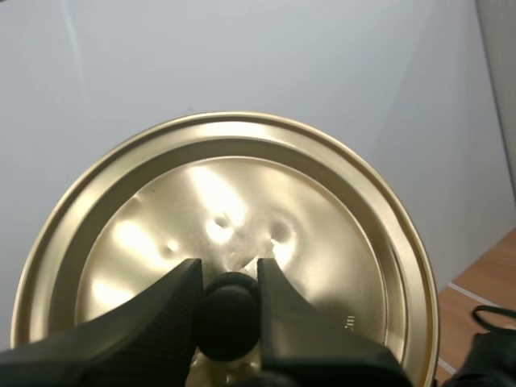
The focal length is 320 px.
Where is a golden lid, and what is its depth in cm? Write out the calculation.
Pixel: (322, 210)
Opposite edges: (47, 220), (426, 258)
Apparent span = sqrt((426 - 47)^2 + (258 - 220)^2) = 381 px
Actual span: about 15.7 cm
Depth = focal length * actual span / apparent span = 320 * 15.7 / 381 = 13.2 cm
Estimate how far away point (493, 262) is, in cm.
69.7
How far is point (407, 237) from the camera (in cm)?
13.2
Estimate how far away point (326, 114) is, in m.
0.500
